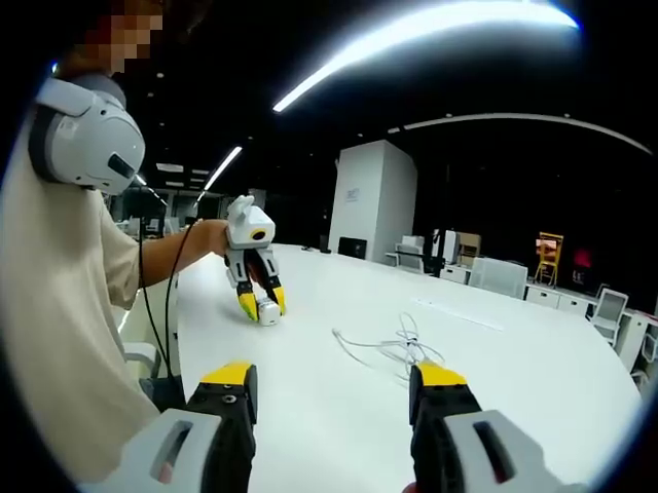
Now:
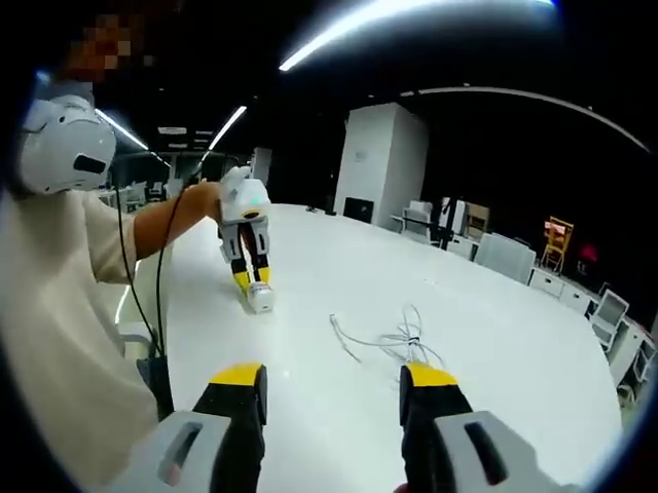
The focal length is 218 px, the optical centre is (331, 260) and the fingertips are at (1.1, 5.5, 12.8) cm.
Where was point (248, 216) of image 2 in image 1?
[256, 236]
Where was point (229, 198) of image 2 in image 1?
[237, 222]
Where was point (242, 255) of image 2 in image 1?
[248, 278]
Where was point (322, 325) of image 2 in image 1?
[324, 337]
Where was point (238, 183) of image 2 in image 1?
[245, 207]
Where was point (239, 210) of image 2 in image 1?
[247, 231]
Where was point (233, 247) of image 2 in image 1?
[240, 270]
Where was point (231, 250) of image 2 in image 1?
[238, 272]
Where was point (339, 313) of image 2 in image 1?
[341, 327]
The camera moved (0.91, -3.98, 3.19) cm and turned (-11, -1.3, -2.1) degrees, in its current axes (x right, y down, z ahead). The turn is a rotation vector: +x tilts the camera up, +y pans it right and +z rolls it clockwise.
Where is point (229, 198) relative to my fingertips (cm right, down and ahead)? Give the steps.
Match in image 1: (237, 222)
Lens distortion: too large to triangulate
Depth by eye ~ 27.7 cm
Right of the camera ~ -14.5 cm
Down from the camera ~ -8.8 cm
From the fingertips = (right, down, depth) - fingertips = (-14.5, -8.8, 27.7) - (1.1, 5.5, 12.8) = (-15.6, -14.3, 14.9) cm
Between the fingers? no
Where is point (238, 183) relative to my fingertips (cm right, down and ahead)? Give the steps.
Match in image 1: (245, 207)
Lens distortion: too large to triangulate
Depth by eye ~ 27.4 cm
Right of the camera ~ -13.2 cm
Down from the camera ~ -11.0 cm
From the fingertips = (right, down, depth) - fingertips = (-13.2, -11.0, 27.4) - (1.1, 5.5, 12.8) = (-14.3, -16.5, 14.6) cm
Between the fingers? no
